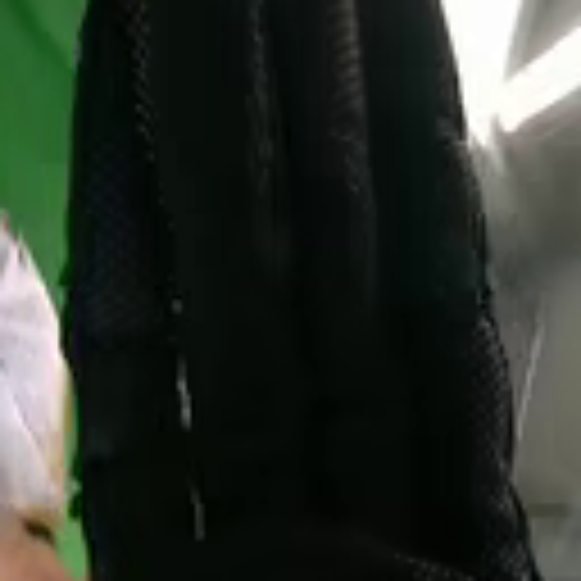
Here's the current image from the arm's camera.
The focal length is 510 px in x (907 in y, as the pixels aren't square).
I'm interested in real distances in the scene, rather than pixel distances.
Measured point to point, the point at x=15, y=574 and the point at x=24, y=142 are 49.9 centimeters apart.
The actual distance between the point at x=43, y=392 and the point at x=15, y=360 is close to 4.4 centimeters.
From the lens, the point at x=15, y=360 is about 72.7 centimeters away.
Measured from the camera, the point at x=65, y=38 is 100.9 centimeters away.
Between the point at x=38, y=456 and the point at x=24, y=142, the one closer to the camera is the point at x=38, y=456.
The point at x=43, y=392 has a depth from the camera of 74.3 centimeters.
